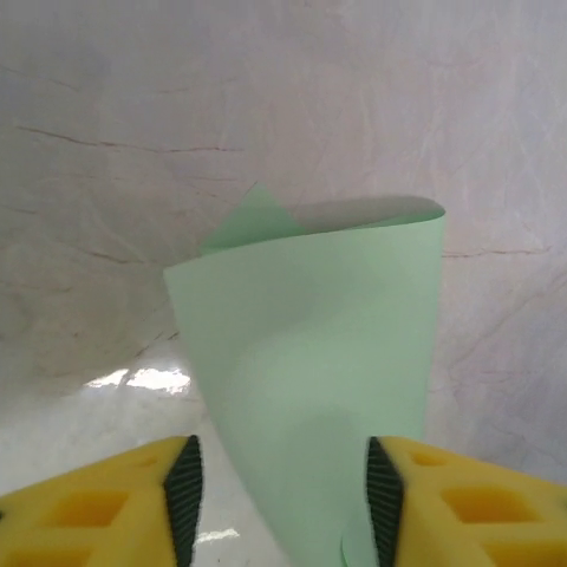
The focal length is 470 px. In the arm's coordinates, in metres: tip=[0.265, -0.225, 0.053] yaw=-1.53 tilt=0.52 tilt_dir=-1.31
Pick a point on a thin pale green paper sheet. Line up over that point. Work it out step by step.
Thin pale green paper sheet: at (307, 330)
Where the gripper would land: (218, 383)
Offset right in the image ≈ 0.025 m
Offset up in the image ≈ 0.010 m
Image right, in the arm's axes = (cos(yaw), sin(yaw)) = (cos(-1.53), sin(-1.53)) = (0.041, -0.999)
Image up, in the arm's axes = (-sin(yaw), cos(yaw)) = (0.999, 0.041)
Move = offset right × image right + offset up × image up = 0.025 × (0.041, -0.999) + 0.010 × (0.999, 0.041) = (0.011, -0.025) m
Target = tip + move = (0.265, -0.225) + (0.011, -0.025) = (0.276, -0.250) m
Length of the move = √(0.011² + (-0.025)²) = 0.027 m
Already lined up (within 0.02 m)? 0.027 ≥ 0.02, so no
